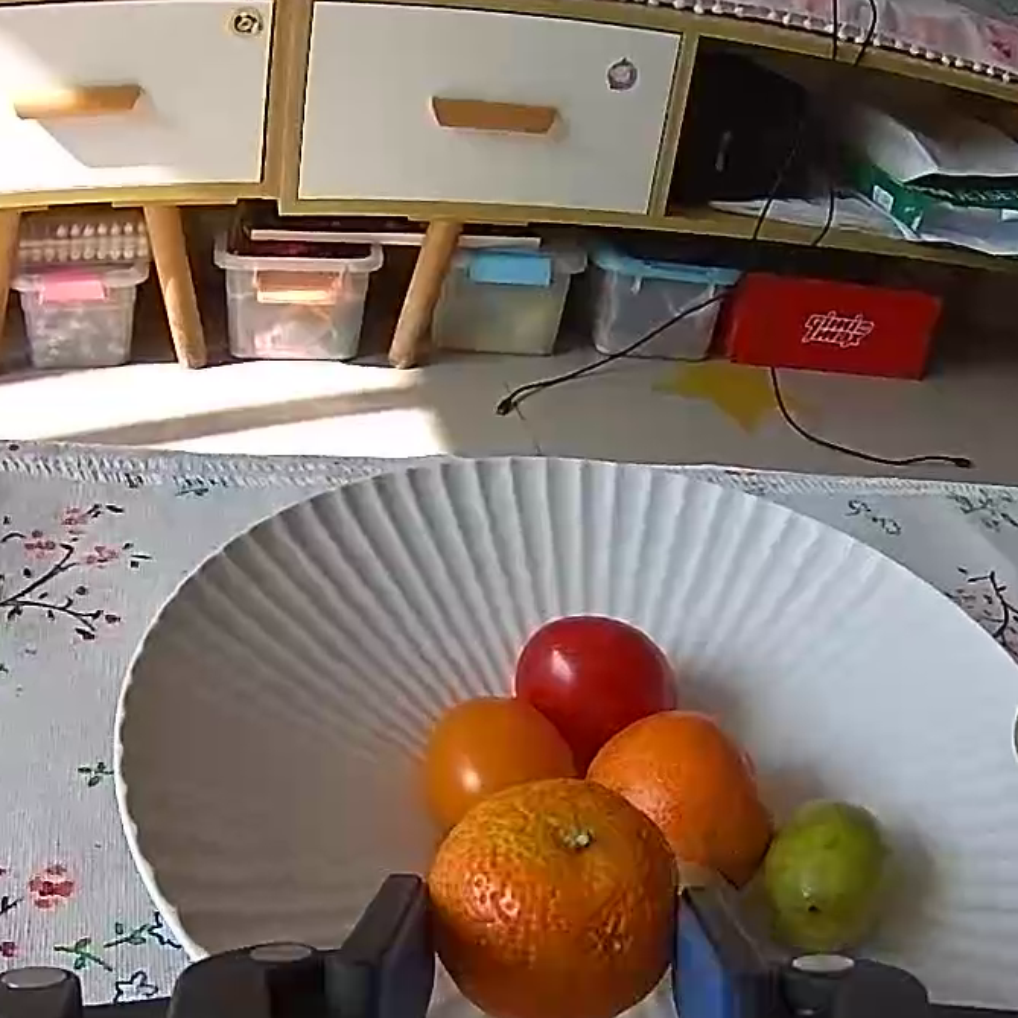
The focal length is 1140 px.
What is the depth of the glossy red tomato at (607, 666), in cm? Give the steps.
True span ≈ 2.9 cm
Edge pixels: (540, 712), (648, 639)
Apparent span = √((648 − 540)² + (712 − 639)²) = 130 px
Depth = focal length × true span ÷ apparent span = 1140 × 2.9 ÷ 130 = 25.4 cm
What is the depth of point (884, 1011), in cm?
9.1
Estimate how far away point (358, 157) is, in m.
0.977
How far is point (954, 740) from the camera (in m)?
0.259
